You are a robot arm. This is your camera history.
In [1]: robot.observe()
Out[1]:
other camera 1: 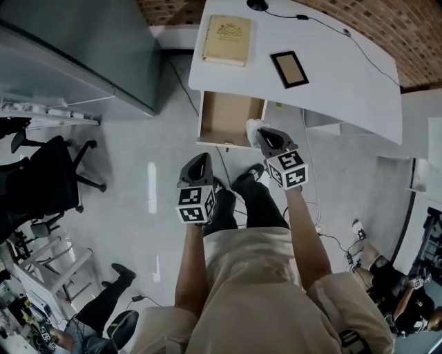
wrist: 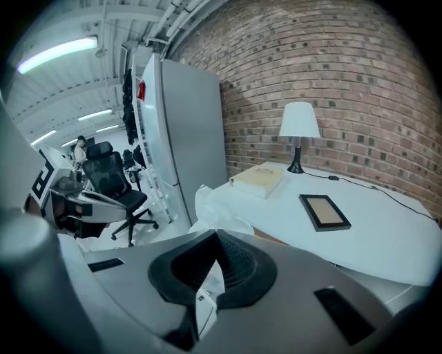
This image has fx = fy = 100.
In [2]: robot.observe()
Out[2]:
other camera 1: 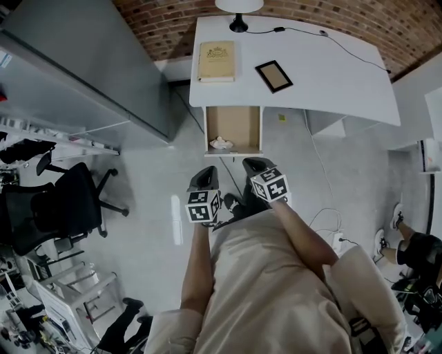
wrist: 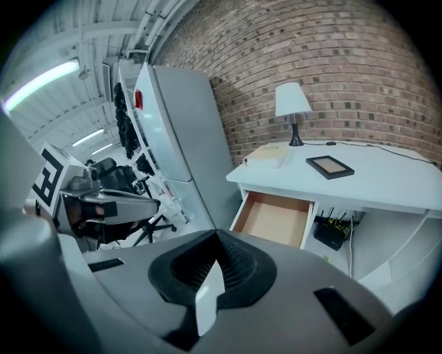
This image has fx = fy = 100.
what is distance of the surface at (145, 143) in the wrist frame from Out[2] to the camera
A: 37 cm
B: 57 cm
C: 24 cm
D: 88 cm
D: 88 cm
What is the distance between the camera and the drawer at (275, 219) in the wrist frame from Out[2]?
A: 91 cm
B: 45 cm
B: 45 cm
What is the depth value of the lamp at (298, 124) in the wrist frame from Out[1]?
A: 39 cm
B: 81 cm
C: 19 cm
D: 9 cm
A: 39 cm
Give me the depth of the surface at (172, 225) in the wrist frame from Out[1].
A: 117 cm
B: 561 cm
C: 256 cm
A: 117 cm
